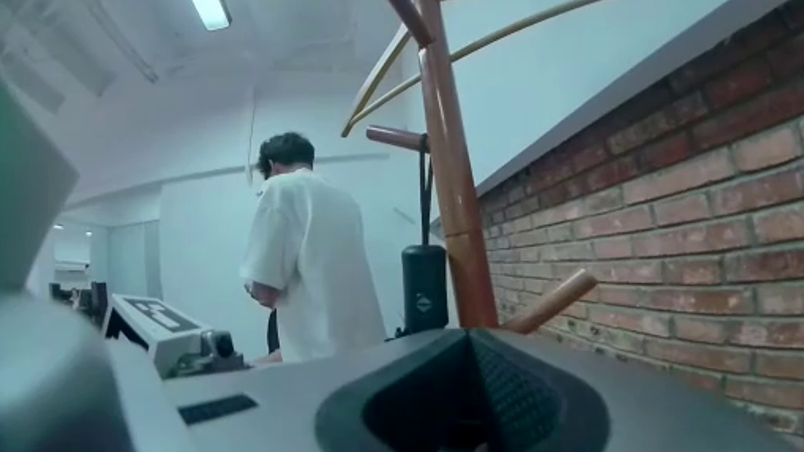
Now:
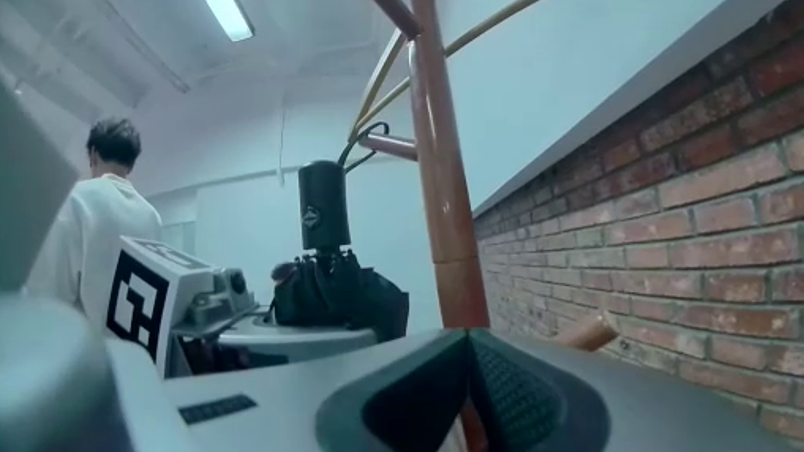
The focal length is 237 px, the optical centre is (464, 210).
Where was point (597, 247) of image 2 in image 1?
[567, 241]
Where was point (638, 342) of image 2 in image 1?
[607, 326]
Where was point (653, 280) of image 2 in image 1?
[618, 269]
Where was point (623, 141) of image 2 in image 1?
[591, 145]
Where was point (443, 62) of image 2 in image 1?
[449, 67]
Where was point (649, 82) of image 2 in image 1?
[617, 95]
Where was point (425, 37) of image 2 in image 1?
[435, 45]
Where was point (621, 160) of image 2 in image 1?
[590, 162]
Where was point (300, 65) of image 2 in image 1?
[274, 59]
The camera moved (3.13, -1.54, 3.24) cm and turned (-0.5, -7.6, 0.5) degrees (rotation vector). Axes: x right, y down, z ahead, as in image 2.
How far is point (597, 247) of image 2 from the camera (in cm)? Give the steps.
Same point in image 1: (567, 241)
Lens distortion: too large to triangulate
Depth by eye ~ 58.3 cm
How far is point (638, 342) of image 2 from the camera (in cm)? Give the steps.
Same point in image 1: (607, 326)
Lens distortion: too large to triangulate
Depth by eye ~ 44.9 cm
